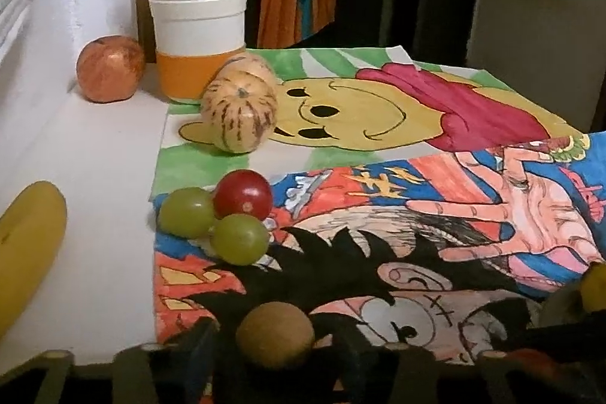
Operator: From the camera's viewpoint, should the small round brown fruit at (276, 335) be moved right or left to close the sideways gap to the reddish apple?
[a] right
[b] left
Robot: b
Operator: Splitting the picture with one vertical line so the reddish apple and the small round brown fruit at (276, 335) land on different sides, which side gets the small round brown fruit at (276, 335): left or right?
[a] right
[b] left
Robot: a
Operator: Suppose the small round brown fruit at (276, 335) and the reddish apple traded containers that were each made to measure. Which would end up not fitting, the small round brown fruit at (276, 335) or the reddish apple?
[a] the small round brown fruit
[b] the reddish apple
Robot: b
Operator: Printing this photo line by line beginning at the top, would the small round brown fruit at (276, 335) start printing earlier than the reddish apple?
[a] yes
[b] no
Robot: b
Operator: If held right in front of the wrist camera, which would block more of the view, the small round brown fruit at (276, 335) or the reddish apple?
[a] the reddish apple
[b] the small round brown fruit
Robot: a
